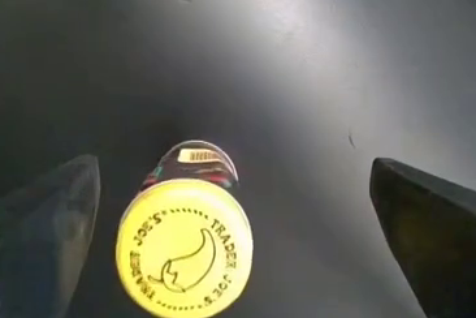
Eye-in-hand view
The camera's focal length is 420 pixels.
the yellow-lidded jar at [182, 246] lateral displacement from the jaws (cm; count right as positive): -1.7
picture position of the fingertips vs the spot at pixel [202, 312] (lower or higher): higher
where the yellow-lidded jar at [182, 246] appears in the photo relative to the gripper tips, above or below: below
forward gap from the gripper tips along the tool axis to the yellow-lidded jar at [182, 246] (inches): 0.8
